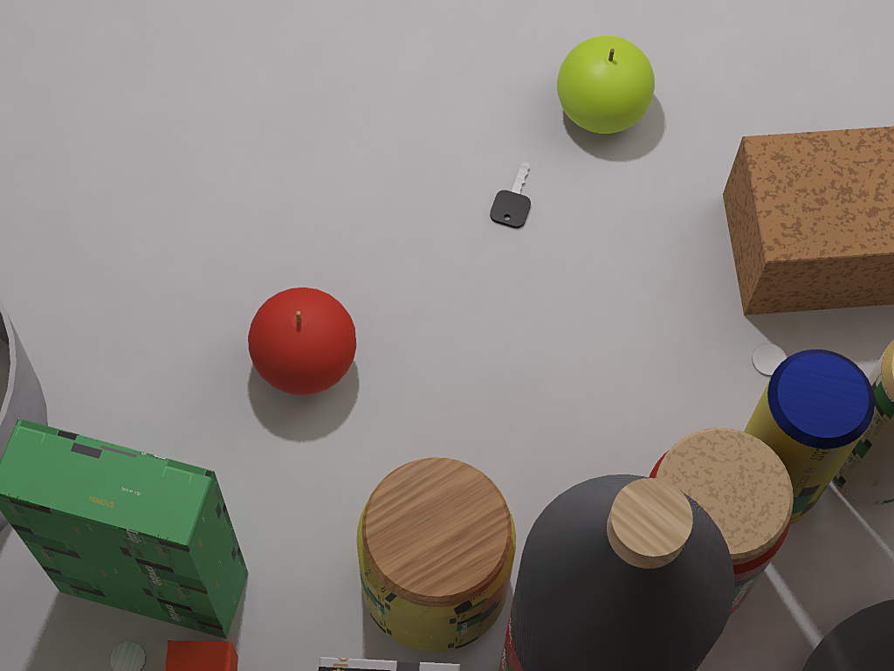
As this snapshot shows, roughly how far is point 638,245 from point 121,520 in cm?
38.9

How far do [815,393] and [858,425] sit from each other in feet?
0.085

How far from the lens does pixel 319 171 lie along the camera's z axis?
102.4 cm

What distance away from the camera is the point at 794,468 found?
0.848m

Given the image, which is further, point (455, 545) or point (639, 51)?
point (639, 51)

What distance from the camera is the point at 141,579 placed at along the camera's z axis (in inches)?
32.74

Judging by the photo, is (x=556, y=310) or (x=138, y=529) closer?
(x=138, y=529)

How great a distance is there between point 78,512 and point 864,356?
0.474 m

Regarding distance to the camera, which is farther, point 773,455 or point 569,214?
point 569,214

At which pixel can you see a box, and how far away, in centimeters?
(124, 527), 75.3 centimeters

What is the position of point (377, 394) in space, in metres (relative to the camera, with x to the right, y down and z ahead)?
(-0.040, 0.034, 0.965)

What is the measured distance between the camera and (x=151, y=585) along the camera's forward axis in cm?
83.8

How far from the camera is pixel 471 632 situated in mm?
879

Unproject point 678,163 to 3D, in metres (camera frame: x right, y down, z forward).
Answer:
(0.143, -0.106, 1.030)

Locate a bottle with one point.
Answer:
(620, 581)

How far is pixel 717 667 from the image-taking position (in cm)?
90.3

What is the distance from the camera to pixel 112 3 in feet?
3.517

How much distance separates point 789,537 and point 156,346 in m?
0.379

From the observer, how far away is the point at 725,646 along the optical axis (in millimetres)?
908
